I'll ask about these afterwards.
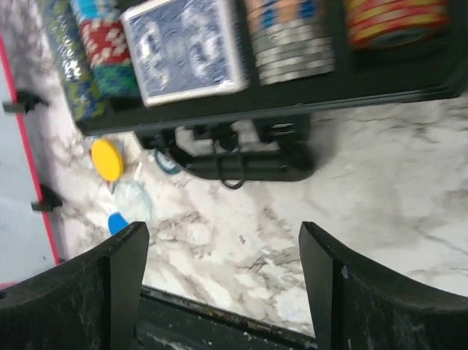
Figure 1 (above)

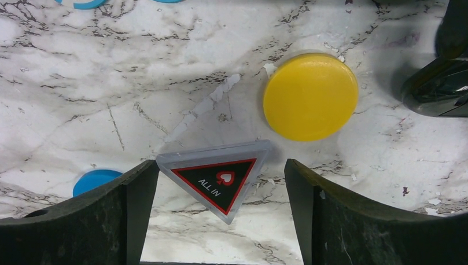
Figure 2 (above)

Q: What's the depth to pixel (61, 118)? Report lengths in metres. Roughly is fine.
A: About 0.15 meters from the camera.
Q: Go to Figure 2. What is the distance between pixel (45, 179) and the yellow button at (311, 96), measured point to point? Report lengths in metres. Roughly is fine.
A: It comes to 0.18 meters.
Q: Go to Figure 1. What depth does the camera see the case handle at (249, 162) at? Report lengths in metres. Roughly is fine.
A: The camera is 0.27 meters from the case handle at (249, 162).
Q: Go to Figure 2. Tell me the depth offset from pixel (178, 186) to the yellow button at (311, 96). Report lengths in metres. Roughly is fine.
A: Depth difference is -0.04 meters.
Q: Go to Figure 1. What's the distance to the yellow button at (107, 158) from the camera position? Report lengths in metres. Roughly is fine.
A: It's roughly 0.40 meters from the lens.
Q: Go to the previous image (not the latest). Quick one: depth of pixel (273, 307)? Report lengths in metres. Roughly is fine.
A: The camera is 0.34 meters from pixel (273, 307).
